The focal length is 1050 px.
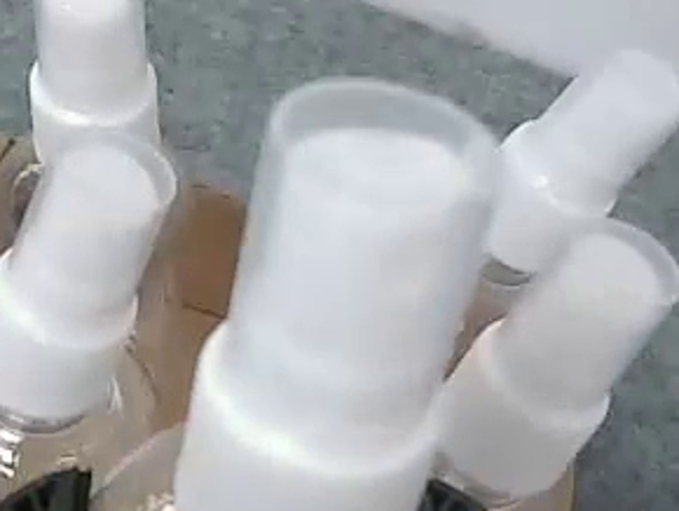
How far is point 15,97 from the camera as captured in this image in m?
0.404

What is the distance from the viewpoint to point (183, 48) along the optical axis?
44.7cm

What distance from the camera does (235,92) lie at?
44.1cm

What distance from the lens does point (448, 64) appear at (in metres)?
0.478

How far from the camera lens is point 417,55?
1.570 feet

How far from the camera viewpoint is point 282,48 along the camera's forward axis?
46.2 cm

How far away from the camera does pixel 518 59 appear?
490 mm

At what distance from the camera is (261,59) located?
45.5cm

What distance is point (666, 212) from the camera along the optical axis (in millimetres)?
443
